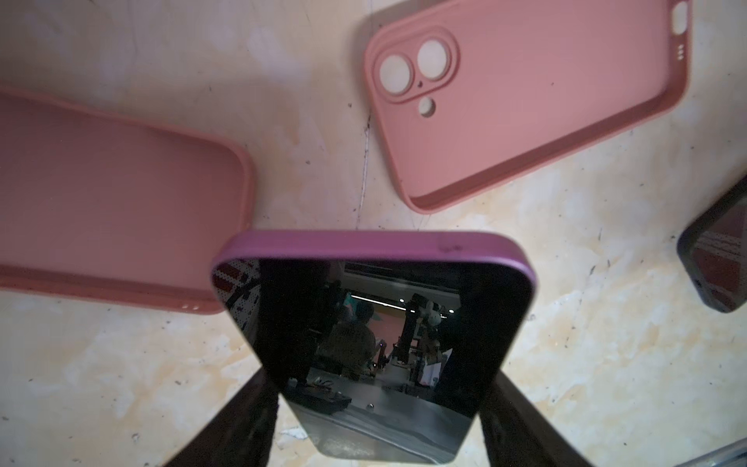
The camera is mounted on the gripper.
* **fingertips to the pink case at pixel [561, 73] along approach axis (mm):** 80
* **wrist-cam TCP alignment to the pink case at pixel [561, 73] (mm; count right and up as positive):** +88, +94
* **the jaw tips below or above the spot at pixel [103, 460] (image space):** above
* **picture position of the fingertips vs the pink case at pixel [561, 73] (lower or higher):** lower
